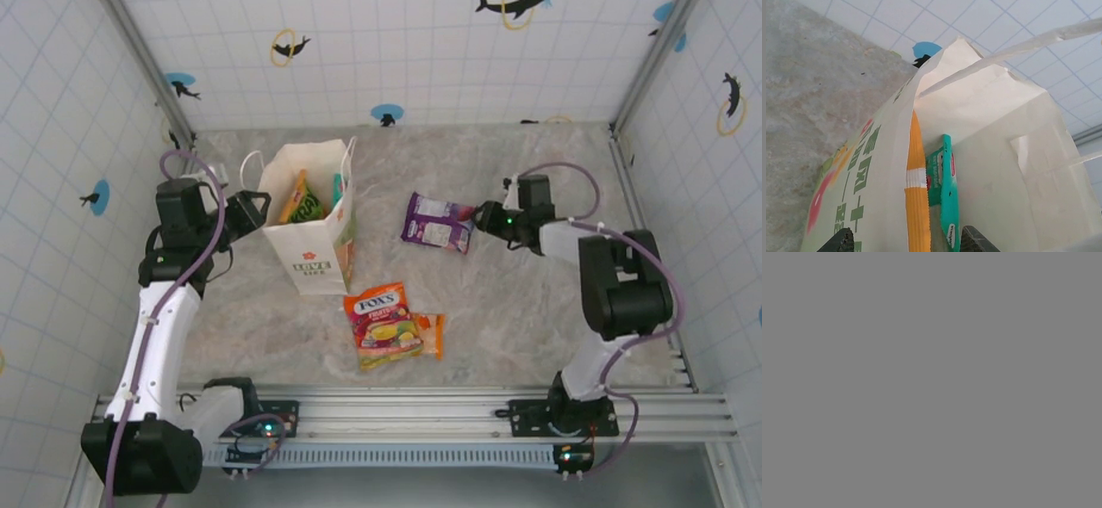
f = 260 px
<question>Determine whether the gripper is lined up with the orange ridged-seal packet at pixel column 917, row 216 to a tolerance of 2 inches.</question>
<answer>Yes.</answer>
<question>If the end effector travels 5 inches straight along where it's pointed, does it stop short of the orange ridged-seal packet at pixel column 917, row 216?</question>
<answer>No.</answer>
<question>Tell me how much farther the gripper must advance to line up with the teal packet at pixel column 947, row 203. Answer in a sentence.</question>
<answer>The fingertips would draw level with the teal packet at pixel column 947, row 203 after a forward move of 5 inches.</answer>
